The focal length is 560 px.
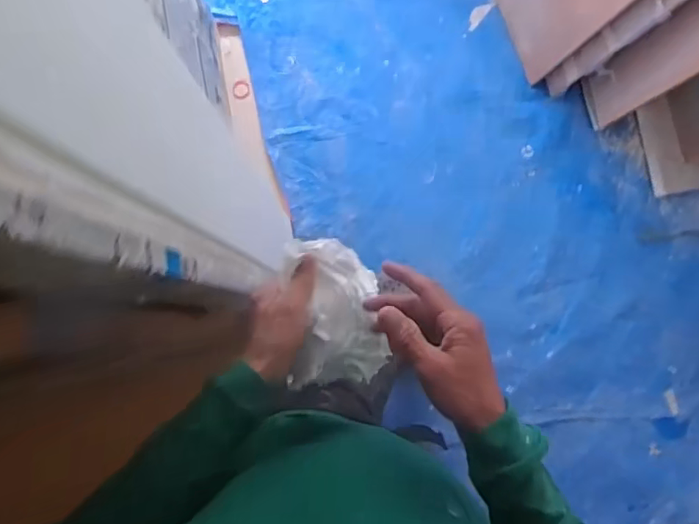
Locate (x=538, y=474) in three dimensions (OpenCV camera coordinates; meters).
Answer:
(0.147, 0.166, 0.437)

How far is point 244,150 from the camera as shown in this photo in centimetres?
149.7

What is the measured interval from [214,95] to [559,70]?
3.069 feet

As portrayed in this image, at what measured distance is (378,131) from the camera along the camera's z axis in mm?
1626

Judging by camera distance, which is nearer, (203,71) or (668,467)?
(203,71)

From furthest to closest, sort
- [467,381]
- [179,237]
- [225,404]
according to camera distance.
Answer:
[225,404]
[179,237]
[467,381]

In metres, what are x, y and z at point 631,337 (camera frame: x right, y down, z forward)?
(0.782, 0.209, 1.550)

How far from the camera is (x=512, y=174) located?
1.605m

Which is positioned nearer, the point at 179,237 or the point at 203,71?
the point at 179,237

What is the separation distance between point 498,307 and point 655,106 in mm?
707

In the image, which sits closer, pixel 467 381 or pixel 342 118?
pixel 467 381

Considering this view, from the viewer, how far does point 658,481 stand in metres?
1.498

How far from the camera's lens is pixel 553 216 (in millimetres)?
1572

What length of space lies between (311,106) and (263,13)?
0.321m

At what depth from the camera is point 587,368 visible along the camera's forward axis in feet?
5.083

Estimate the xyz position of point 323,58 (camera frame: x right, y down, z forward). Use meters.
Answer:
(-0.077, -0.603, 1.655)

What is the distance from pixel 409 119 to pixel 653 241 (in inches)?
29.76

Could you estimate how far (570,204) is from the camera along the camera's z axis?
1572 millimetres

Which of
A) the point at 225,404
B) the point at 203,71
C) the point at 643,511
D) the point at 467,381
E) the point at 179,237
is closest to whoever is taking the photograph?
the point at 467,381

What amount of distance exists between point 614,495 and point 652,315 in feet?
1.622

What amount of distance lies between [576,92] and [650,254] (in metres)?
0.497

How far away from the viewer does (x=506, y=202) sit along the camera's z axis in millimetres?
1600

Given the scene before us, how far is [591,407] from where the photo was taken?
1.538m
